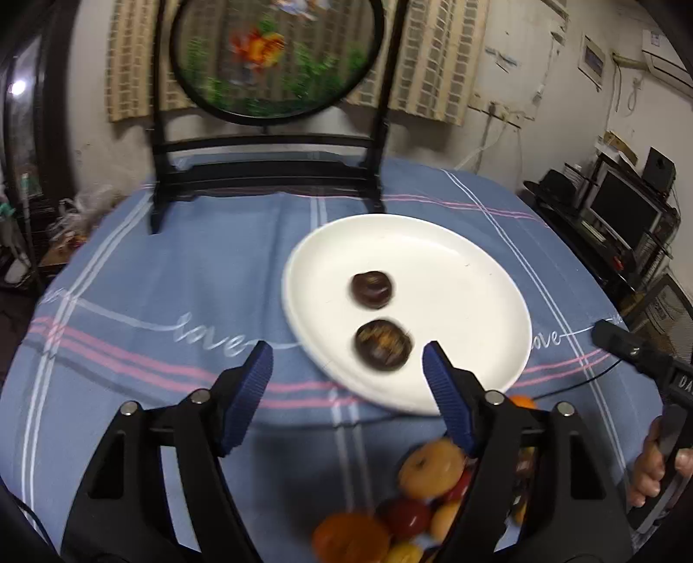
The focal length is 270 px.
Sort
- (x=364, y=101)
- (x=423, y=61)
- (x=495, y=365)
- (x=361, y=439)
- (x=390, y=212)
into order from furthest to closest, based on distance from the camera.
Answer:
(x=364, y=101)
(x=423, y=61)
(x=390, y=212)
(x=495, y=365)
(x=361, y=439)

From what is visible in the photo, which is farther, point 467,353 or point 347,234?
point 347,234

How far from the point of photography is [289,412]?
0.575 ft

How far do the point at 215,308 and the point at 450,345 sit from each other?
0.23m

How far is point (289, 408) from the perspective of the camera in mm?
178

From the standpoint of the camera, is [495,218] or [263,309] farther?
[495,218]

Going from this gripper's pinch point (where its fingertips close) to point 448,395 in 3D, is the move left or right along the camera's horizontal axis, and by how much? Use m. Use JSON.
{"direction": "right", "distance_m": 0.037}

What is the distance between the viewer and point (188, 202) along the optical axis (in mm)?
363

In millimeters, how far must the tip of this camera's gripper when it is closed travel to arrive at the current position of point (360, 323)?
112

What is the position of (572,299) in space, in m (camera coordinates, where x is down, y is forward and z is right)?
(0.038, 0.302, 0.353)

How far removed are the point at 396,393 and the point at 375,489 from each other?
7.7 cm

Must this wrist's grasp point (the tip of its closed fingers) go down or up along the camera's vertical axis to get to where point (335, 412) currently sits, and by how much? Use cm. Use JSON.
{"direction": "down", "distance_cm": 6.8}

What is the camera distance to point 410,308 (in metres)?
0.26

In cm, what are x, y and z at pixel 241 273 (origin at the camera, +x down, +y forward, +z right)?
(-0.2, 26.7, -11.1)

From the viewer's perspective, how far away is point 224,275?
10.28 inches

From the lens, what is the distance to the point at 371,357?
19.4 cm

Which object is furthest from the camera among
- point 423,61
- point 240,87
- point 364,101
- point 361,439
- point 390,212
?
point 364,101

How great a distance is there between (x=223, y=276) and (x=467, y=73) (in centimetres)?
100.8

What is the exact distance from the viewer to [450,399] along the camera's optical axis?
0.08 m

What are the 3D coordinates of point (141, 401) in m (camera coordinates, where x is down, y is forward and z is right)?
(0.100, 0.146, -0.162)

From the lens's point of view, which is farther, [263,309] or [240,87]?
[240,87]

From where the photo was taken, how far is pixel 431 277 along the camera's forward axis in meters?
0.30

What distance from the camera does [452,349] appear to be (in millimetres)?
231

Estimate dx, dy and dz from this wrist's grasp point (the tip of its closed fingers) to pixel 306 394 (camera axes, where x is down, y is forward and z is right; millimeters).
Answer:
(57, 57, -31)

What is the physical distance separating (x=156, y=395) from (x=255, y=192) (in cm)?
34.1

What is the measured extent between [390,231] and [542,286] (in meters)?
0.25

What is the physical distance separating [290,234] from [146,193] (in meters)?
0.30
